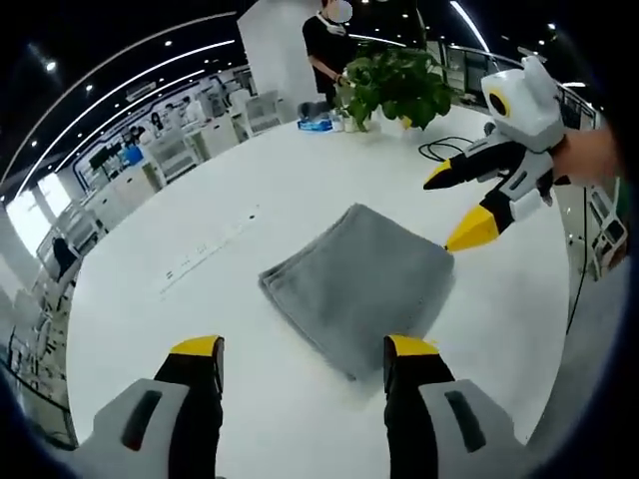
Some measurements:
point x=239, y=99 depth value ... 242 cm
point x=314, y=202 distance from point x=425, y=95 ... 45 cm
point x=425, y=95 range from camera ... 42 cm
